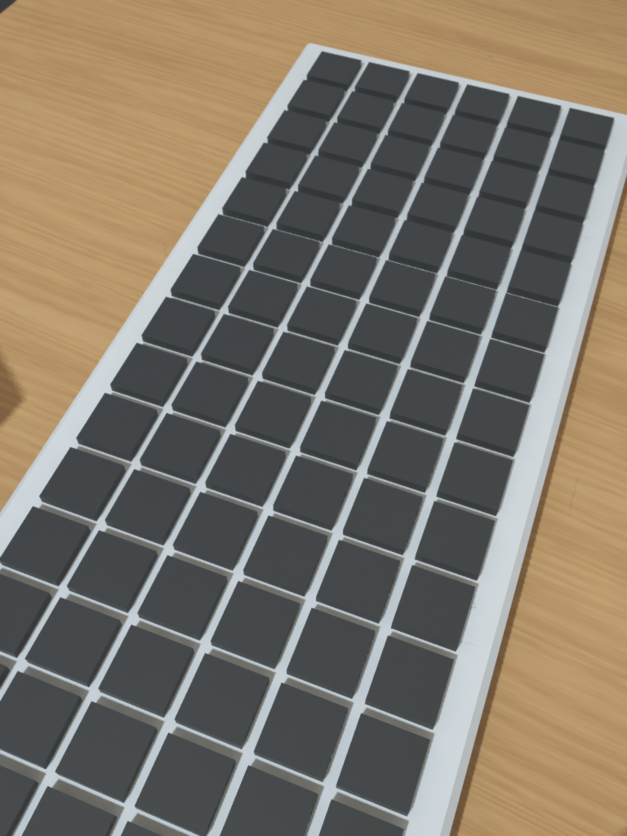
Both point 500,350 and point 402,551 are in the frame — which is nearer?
point 402,551

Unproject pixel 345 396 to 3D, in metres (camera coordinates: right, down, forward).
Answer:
(0.009, -0.006, 0.240)

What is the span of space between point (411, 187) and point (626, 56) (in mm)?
136

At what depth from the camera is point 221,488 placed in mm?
224

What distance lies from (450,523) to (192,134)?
0.191 metres

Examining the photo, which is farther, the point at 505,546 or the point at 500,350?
the point at 500,350

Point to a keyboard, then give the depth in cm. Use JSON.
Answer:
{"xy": [307, 471], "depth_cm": 22.7}

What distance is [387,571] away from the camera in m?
0.211

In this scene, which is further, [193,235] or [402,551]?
[193,235]

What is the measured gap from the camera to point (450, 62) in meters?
0.354

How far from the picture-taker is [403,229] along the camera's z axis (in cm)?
27.7

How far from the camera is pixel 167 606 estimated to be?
0.206 metres

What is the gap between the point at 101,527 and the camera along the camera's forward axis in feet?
0.724

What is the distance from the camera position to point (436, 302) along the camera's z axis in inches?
10.21

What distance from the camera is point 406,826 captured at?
0.182 metres

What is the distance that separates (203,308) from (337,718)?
0.125m

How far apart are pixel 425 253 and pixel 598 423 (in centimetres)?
7.4

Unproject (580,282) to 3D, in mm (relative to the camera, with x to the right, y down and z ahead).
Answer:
(82, -42, 268)
